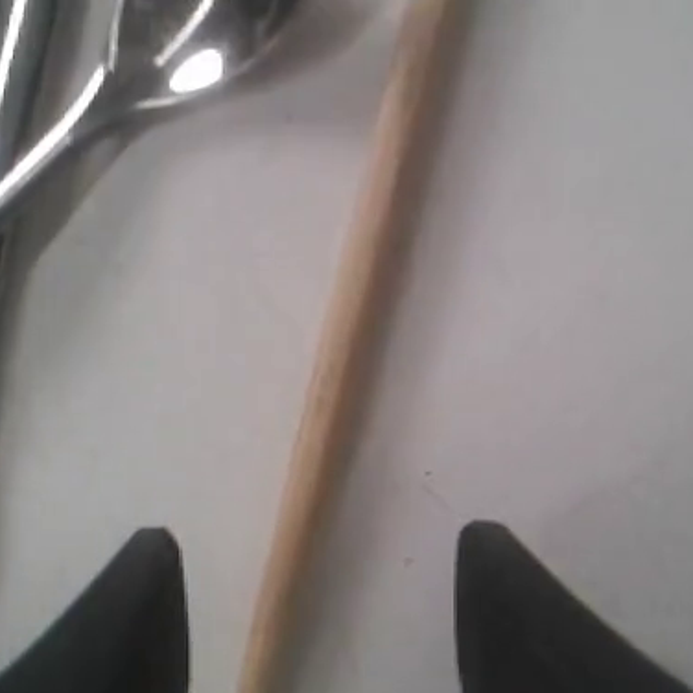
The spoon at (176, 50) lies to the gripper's left.
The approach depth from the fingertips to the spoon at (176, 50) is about 0.06 m.
